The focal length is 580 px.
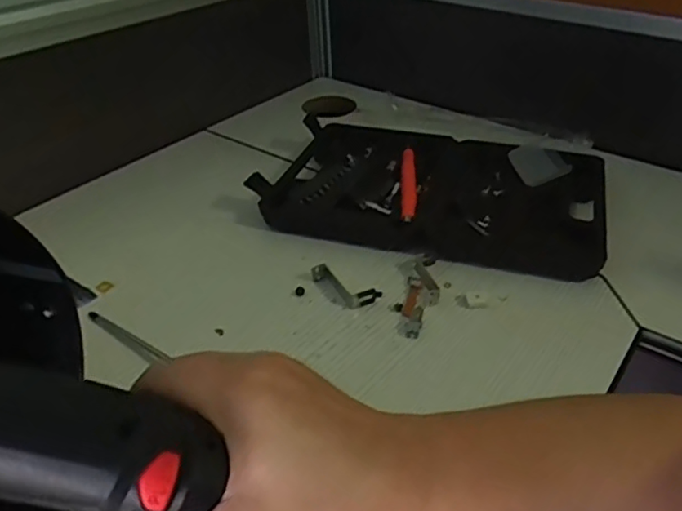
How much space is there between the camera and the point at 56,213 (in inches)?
24.09

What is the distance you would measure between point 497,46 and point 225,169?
1.289 ft

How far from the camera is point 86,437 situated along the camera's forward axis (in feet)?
0.624

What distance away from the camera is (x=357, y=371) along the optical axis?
45.0cm

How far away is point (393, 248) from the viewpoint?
0.569 meters

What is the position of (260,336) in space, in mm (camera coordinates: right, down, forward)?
(-66, 68, 488)

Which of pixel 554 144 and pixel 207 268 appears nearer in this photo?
pixel 207 268

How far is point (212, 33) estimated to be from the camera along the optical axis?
85.1 centimetres

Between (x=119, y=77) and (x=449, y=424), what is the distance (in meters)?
0.789

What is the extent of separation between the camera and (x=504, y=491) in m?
0.243

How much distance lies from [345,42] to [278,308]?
567 mm

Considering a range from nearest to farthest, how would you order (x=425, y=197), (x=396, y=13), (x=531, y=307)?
(x=531, y=307) → (x=425, y=197) → (x=396, y=13)

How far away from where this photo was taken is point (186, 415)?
0.207 metres

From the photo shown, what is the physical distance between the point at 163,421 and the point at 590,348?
0.383 m

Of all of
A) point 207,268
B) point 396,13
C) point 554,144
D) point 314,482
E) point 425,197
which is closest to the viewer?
point 314,482

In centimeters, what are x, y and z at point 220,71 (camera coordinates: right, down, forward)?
(-17.8, -27.4, 88.0)

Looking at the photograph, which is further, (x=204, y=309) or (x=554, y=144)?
(x=554, y=144)

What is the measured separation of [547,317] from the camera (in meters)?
0.488

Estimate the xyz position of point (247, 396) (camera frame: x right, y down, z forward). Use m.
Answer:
(-0.033, 0.050, 0.209)

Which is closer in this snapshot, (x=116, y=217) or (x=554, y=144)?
(x=116, y=217)

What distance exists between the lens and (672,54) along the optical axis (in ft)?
2.042

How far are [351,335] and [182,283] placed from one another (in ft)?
0.566

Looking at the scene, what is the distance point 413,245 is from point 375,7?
0.448 metres
